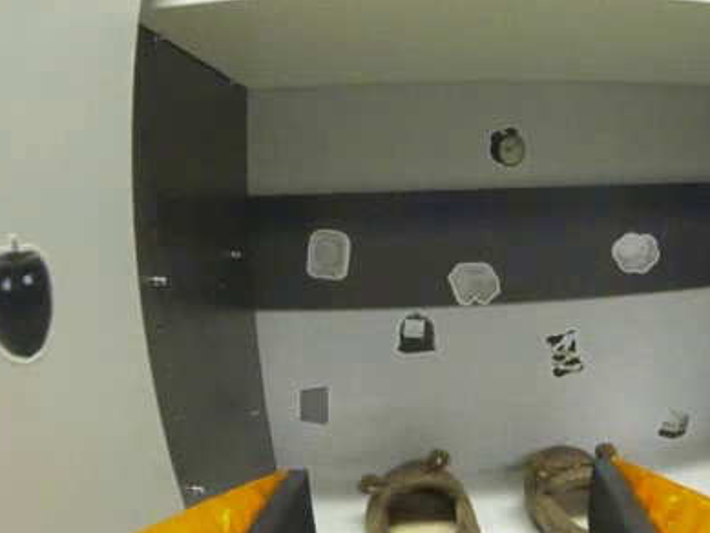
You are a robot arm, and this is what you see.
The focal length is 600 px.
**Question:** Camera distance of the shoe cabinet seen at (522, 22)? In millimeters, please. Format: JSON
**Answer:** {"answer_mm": 347}

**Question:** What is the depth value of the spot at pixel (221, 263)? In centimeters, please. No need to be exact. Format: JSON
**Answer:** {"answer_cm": 48}

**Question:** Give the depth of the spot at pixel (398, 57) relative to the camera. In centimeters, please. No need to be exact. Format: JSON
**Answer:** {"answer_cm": 44}

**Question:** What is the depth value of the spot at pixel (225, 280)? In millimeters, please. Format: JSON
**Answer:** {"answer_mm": 487}

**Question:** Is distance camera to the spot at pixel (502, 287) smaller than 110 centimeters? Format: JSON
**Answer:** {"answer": true}

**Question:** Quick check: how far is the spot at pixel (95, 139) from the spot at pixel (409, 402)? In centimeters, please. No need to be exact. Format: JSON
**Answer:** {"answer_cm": 42}

